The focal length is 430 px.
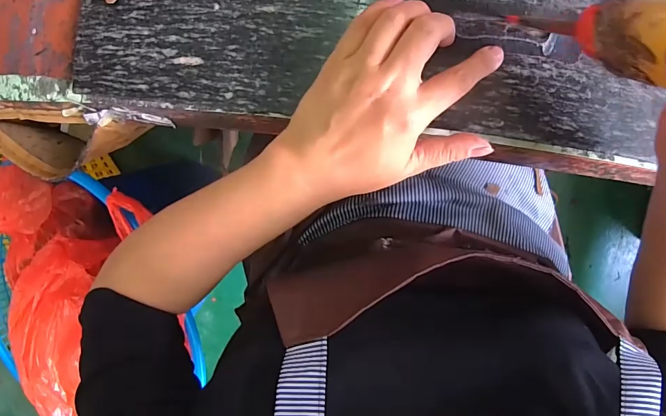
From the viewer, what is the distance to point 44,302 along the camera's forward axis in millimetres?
531

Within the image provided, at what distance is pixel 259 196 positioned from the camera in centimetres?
27.1

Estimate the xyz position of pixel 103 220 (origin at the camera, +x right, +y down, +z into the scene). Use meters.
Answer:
(-0.362, 0.024, 0.601)

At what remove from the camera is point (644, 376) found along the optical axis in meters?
0.169

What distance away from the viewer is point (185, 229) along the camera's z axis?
0.909 ft

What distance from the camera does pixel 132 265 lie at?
11.34 inches

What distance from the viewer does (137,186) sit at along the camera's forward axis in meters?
1.186

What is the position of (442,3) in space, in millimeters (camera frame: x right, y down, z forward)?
(71, -138, 257)

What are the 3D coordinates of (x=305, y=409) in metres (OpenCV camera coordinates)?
(-0.016, 0.100, 0.196)

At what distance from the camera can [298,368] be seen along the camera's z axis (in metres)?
0.218

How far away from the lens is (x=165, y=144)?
1.091 m

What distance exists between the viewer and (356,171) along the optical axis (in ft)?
0.856
